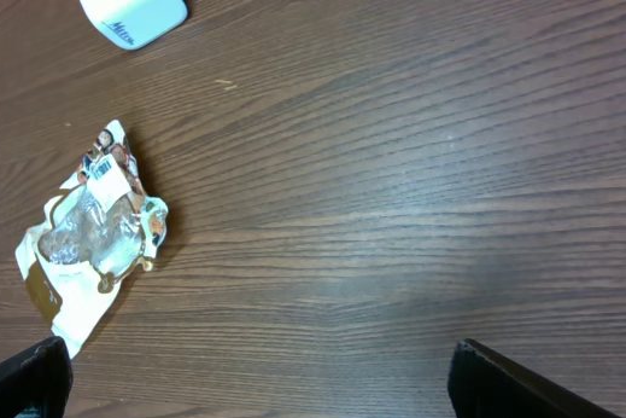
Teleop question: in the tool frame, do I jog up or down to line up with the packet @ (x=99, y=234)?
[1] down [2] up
[1]
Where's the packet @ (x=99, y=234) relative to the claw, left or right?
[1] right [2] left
[2]
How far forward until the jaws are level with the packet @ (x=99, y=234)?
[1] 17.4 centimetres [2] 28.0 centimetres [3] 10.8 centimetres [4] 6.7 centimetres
[2]
